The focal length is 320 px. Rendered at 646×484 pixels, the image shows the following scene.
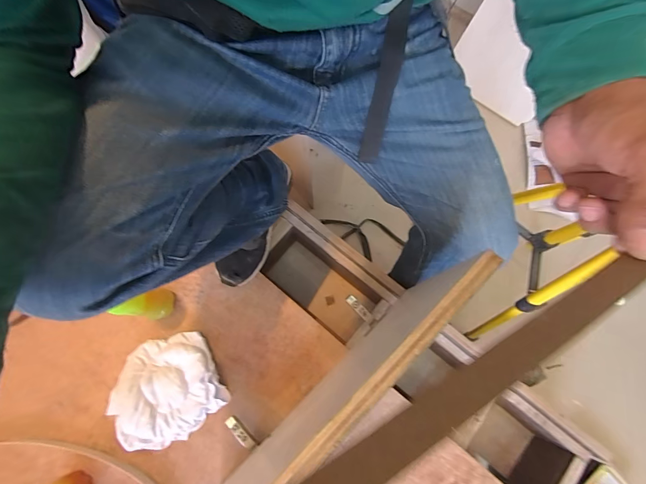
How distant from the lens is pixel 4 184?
0.187 meters

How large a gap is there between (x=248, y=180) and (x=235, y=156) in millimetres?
190

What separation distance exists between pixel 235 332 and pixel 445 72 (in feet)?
1.824

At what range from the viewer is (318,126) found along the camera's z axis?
1.261 feet

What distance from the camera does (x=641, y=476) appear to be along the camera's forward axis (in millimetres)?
877

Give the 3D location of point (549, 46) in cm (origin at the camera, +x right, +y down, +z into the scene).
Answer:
(17.5, -15.1, 25.3)

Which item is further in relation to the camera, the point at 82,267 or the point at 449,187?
the point at 449,187

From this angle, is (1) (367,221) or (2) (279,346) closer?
(2) (279,346)

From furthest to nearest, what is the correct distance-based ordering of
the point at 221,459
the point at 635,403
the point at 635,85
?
1. the point at 635,403
2. the point at 221,459
3. the point at 635,85

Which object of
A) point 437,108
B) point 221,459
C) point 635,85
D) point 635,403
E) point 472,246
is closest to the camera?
point 635,85

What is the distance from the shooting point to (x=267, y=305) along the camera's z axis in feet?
2.087

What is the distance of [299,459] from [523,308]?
58.4 cm

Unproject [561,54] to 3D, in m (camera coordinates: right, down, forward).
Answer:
(0.178, -0.140, 0.244)

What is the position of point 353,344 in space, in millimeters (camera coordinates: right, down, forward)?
(59, 204, 623)

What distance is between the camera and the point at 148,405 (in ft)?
1.806

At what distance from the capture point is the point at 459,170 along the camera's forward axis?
0.425 m

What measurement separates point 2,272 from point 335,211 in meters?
0.901

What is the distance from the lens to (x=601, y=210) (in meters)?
0.242

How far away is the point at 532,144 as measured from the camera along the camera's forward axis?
1078mm

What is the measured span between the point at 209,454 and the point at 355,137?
59.0cm

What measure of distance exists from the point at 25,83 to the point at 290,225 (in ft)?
1.678

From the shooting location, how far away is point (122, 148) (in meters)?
0.260

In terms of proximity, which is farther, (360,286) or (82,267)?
(360,286)
